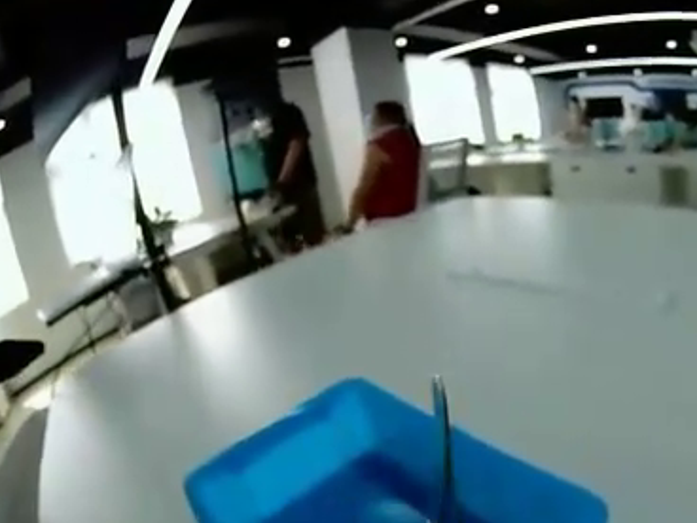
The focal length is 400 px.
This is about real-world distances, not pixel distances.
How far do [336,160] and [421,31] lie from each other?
6.191 ft

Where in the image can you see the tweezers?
[440,442]

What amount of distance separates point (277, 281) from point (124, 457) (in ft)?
1.493

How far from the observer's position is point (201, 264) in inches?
112.48

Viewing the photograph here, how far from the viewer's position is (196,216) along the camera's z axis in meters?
4.194

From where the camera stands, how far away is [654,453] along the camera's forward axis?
0.159m

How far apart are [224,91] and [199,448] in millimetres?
1954

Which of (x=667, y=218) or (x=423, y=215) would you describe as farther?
(x=423, y=215)

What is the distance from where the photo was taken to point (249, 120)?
196.9cm

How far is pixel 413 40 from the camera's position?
4.638 metres

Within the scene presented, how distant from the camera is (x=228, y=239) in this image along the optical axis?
6.941 feet

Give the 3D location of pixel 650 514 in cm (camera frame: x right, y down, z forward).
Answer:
(14.3, 12.0, 12.4)

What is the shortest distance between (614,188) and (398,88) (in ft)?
9.067

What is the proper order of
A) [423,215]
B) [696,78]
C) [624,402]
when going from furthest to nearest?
1. [696,78]
2. [423,215]
3. [624,402]

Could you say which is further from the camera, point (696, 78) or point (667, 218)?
point (696, 78)

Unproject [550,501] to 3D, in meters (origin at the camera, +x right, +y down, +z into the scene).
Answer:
(0.073, 0.089, 0.117)

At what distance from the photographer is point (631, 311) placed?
31.9cm

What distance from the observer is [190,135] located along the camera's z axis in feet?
13.385
